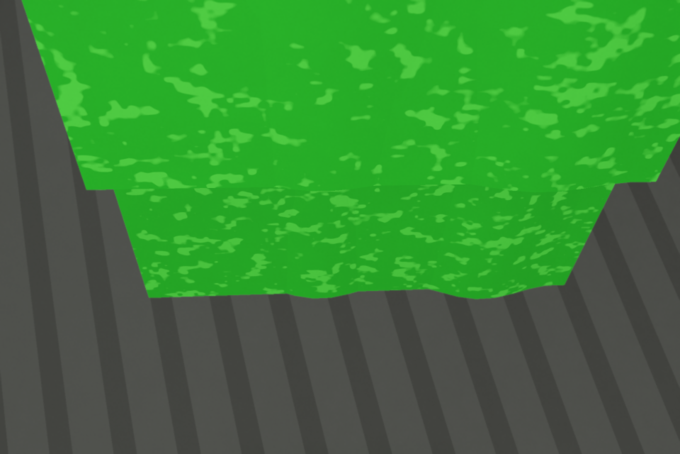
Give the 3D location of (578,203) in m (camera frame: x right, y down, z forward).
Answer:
(0.081, -0.008, 0.358)

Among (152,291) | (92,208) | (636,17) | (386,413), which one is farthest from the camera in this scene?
(92,208)

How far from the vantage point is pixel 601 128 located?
0.910 ft

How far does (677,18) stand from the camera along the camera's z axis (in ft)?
0.795

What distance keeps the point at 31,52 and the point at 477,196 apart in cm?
42.0

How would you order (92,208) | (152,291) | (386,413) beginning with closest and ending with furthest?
(152,291), (386,413), (92,208)

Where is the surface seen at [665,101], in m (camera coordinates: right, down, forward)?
(0.083, -0.032, 0.271)

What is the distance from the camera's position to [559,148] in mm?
284

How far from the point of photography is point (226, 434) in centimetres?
55.4

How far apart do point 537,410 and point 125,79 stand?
0.369 m

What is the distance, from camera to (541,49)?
0.820 feet

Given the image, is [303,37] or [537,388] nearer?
[303,37]

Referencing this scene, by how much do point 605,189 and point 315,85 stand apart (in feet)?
0.433

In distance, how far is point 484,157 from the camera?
291 mm

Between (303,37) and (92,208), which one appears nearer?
(303,37)

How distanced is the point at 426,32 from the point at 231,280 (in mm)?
178

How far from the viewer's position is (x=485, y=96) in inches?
10.55

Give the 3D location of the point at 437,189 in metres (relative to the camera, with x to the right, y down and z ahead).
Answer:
(0.032, -0.012, 0.345)

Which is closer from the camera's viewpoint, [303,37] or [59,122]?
[303,37]

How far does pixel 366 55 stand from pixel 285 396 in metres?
0.342

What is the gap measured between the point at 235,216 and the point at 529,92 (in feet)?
0.416

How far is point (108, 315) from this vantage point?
0.586 meters

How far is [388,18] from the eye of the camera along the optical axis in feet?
0.790
